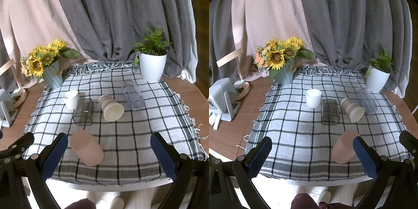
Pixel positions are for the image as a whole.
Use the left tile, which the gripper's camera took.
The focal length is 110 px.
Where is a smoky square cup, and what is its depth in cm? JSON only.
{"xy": [83, 112], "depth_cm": 37.1}
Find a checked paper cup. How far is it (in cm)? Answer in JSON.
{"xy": [111, 107], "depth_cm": 35.3}
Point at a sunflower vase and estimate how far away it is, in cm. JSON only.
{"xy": [49, 67], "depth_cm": 48.5}
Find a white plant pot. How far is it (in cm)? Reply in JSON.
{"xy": [153, 64], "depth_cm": 44.7}
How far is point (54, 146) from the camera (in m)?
0.085
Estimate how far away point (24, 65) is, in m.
0.398
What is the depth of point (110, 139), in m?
0.340
